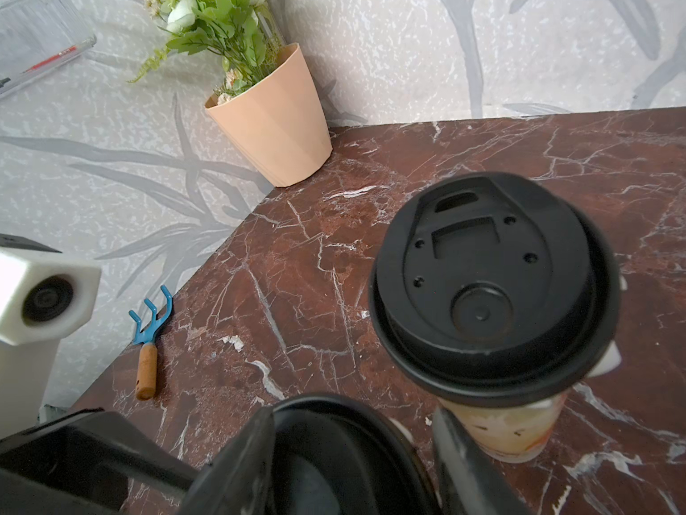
left or right to line up w/ the black lid seen at (496, 276)? -> Right.
up or down, tool frame, gripper line to the black lid seen at (496, 276), how far
[meters] -> Up 0.035 m.
Camera distance of the black lid seen at (496, 276) (meters)? -> 0.102 m.
